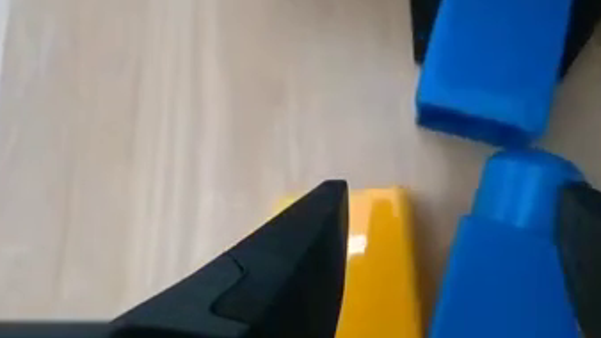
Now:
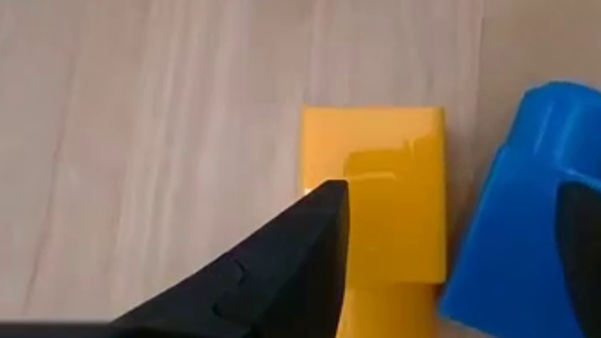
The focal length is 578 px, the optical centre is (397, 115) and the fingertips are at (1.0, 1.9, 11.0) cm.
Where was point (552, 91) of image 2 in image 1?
[512, 156]
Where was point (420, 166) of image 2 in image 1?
[389, 243]
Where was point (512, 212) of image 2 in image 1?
[482, 272]
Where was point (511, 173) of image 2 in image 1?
[476, 237]
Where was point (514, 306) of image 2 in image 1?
out of view
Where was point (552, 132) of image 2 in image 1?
[514, 196]
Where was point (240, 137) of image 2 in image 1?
[229, 226]
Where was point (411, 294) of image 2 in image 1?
out of view
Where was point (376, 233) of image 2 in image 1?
[352, 312]
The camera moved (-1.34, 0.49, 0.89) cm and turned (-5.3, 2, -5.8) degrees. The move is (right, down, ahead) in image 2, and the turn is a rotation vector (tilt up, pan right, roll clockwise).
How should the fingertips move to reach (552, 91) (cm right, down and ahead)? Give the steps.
In image 1: (512, 156)
Lens distortion: small
With the camera's turn undone = (512, 156) rotated by (5.3, -2, 5.8) degrees = (489, 113)
Shift in x = 489 - 552 = -63 px
Pixels from centre = 489 - 397 = 92 px
Depth = (focal length * move right - pixels from centre * move ahead) / shift = (578 * (-1.34) - 92 * 0.89) / (-63) = (-774.52 - 81.88) / (-63) = -856.4 / (-63) = 13.6 cm
Right of the camera = (x - centre x) * depth / focal length = (552 - 397) * 13.6 / 578 = 3.6 cm
Down from the camera = (y - centre y) * depth / focal length = (91 - 115) * 13.6 / 578 = -0.6 cm
From the fingertips = (right, down, depth) - fingertips = (3.6, -0.6, 13.6) - (1.0, 1.9, 11.0) = (2.6, -2.5, 2.6) cm
Between the fingers? no
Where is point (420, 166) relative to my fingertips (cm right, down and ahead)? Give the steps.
In image 1: (389, 243)
Lens distortion: small
With the camera's turn undone = (389, 243) rotated by (5.3, -2, 5.8) degrees = (359, 186)
Shift in x = 359 - 420 = -61 px
Pixels from centre = 359 - 397 = -38 px
Depth = (focal length * move right - pixels from centre * move ahead) / shift = (578 * (-1.34) - (-38) * 0.89) / (-61) = (-774.52 - (-33.82)) / (-61) = -740.7 / (-61) = 12.1 cm
Right of the camera = (x - centre x) * depth / focal length = (420 - 397) * 12.1 / 578 = 0.5 cm
Down from the camera = (y - centre y) * depth / focal length = (166 - 115) * 12.1 / 578 = 1.1 cm
From the fingertips = (right, down, depth) - fingertips = (0.5, 1.1, 12.1) - (1.0, 1.9, 11.0) = (-0.5, -0.8, 1.1) cm
Between the fingers? maybe
